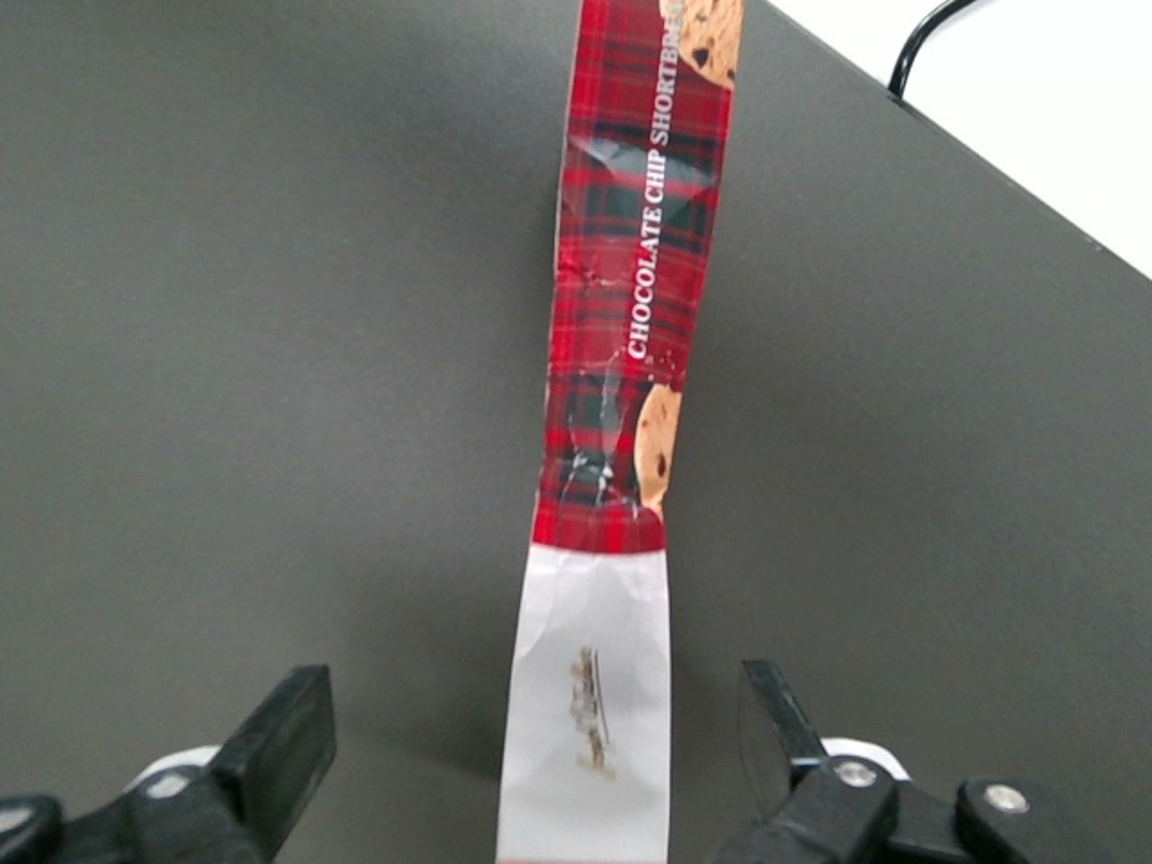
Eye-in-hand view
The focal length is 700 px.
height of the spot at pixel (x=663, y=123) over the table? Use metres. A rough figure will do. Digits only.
0.10

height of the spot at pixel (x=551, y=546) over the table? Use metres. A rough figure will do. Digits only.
0.08

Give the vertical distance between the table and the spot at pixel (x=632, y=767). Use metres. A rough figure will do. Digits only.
0.09

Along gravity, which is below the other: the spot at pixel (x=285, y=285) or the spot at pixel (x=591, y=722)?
spot at pixel (x=285, y=285)

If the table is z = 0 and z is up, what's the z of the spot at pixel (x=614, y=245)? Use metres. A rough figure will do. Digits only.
0.10

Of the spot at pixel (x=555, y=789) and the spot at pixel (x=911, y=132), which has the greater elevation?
spot at pixel (x=555, y=789)

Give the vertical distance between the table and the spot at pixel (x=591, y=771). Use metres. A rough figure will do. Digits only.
0.09

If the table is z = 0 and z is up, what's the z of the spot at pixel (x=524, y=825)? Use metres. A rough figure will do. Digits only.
0.09

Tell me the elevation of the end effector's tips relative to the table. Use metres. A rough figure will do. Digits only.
0.09

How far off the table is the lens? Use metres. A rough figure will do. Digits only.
0.25

